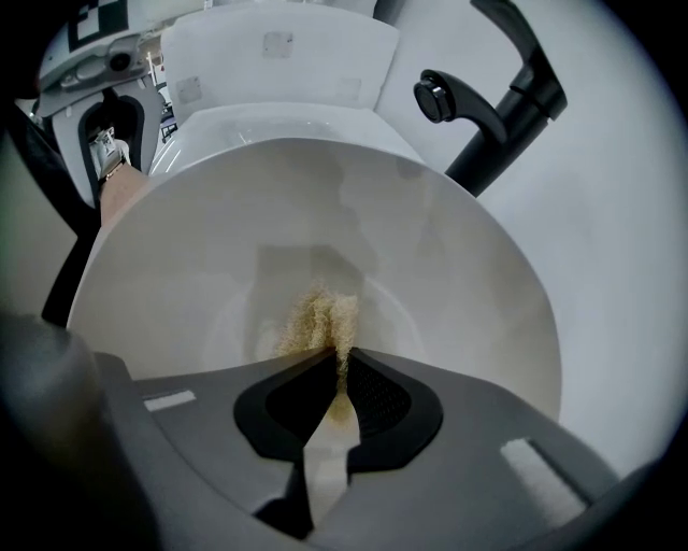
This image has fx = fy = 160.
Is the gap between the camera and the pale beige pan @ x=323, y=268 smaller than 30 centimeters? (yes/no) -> yes
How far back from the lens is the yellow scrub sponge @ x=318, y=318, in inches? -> The yellow scrub sponge @ x=318, y=318 has a depth from the camera of 4.6 inches.
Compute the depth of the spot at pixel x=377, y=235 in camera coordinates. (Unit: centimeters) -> The depth of the spot at pixel x=377, y=235 is 13.1 centimeters.
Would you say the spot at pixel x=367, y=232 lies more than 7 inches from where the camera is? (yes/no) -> no
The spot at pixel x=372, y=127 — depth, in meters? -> The spot at pixel x=372, y=127 sits 0.253 meters from the camera.
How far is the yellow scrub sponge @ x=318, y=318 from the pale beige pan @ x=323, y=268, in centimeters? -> Between the yellow scrub sponge @ x=318, y=318 and the pale beige pan @ x=323, y=268, the distance is 4.1 centimeters.
